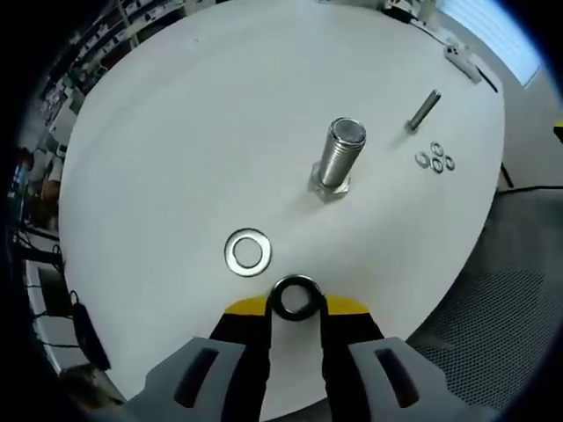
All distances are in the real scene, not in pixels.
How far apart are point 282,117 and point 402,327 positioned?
22.1 centimetres

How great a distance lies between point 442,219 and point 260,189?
6.83 inches

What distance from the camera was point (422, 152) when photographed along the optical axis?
0.15 metres

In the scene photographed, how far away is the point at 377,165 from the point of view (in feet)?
0.49

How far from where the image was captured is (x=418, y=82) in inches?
7.32

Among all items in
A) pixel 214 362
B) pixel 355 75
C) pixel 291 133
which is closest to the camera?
pixel 214 362

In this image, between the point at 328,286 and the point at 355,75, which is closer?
the point at 328,286

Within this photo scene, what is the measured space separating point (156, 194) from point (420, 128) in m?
0.29

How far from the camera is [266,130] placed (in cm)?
15.8

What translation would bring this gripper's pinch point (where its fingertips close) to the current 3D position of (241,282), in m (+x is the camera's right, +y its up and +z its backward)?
(-0.036, -0.001, -0.005)

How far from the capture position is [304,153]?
0.499 feet

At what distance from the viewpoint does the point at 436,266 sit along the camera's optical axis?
12.8 centimetres

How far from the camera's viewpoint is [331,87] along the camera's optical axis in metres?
0.17

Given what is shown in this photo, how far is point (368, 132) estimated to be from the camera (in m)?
0.16

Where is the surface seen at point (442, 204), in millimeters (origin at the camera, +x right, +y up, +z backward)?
(149, 10, -141)

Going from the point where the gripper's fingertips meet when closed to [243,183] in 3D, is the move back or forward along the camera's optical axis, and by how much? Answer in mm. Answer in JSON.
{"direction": "forward", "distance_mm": 23}

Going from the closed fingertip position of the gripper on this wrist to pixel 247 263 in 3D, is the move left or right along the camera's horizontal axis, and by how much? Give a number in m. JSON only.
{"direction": "left", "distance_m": 0.031}

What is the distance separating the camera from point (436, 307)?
0.12m

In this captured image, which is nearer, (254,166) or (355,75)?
(254,166)

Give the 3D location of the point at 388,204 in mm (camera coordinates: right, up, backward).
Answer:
(80, 8, -142)

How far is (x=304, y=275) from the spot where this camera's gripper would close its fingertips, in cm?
1.4

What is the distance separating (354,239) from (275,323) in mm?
88

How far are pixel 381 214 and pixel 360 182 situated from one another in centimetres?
3.2

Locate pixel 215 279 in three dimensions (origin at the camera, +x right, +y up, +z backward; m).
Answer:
(-0.060, -0.050, -0.130)

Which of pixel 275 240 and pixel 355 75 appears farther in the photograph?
pixel 355 75

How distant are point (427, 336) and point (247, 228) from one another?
0.20 meters

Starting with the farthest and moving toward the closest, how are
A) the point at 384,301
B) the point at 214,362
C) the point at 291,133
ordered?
the point at 291,133 > the point at 384,301 > the point at 214,362
